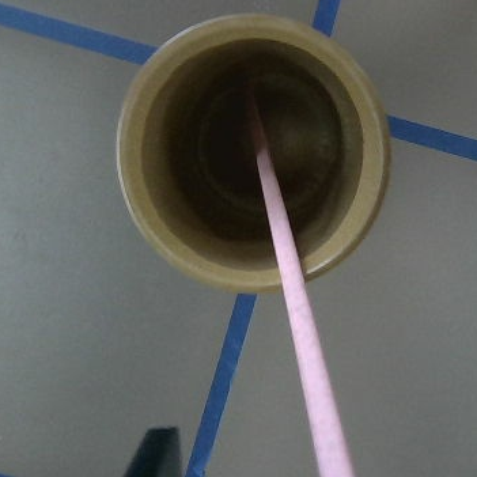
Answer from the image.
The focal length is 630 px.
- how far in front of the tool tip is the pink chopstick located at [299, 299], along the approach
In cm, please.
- 2.0 cm
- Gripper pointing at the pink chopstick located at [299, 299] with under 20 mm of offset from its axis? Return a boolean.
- false
